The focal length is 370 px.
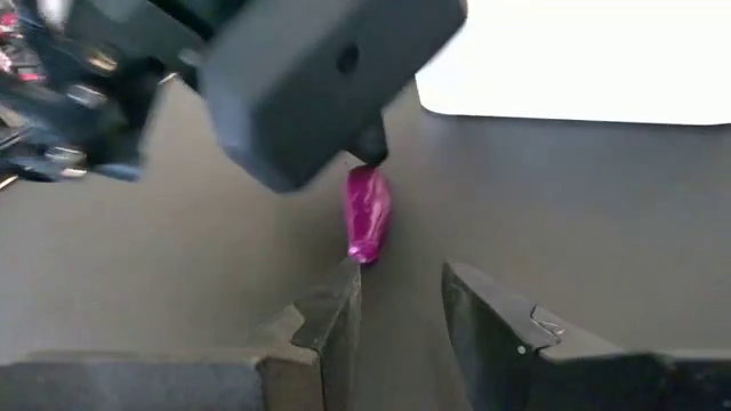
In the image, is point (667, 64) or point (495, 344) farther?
point (667, 64)

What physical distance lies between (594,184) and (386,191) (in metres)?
0.097

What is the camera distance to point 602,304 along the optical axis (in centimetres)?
12.8

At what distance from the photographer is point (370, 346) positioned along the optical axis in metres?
0.131

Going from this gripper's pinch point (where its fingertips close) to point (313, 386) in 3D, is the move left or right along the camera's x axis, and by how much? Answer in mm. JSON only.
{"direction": "left", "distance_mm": 18}

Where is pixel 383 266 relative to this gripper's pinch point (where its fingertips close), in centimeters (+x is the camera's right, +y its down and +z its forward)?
(-0.4, 0.5, 4.7)

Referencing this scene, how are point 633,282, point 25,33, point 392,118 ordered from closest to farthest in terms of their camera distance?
point 25,33 → point 633,282 → point 392,118

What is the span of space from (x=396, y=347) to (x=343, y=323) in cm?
6.2

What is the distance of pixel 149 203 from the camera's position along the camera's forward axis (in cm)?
22.1

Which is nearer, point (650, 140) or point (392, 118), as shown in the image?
point (650, 140)

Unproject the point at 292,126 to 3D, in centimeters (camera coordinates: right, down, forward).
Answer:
(-1.4, -1.5, 6.8)

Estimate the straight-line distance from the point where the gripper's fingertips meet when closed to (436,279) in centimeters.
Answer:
4.3

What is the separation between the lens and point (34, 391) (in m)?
0.035

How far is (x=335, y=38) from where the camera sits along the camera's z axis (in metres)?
0.064

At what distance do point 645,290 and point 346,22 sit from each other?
13.5 centimetres

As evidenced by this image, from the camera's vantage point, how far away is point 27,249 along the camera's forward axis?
20.9 cm

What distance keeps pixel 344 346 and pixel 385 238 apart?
92mm

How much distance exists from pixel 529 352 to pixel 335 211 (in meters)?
0.138

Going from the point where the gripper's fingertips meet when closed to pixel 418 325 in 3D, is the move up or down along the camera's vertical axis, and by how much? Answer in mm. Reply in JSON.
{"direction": "down", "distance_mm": 23}

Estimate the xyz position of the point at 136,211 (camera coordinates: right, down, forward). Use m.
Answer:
(-0.138, 0.002, 0.218)

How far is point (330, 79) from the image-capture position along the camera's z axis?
67 mm

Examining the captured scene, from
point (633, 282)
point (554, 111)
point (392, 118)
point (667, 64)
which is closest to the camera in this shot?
point (633, 282)

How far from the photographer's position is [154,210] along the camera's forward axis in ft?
0.706

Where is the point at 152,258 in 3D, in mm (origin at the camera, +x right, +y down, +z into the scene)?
(-109, 25, 185)

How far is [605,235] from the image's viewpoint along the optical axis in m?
0.149

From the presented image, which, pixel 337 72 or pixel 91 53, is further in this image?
pixel 91 53

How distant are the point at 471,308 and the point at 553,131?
163 mm
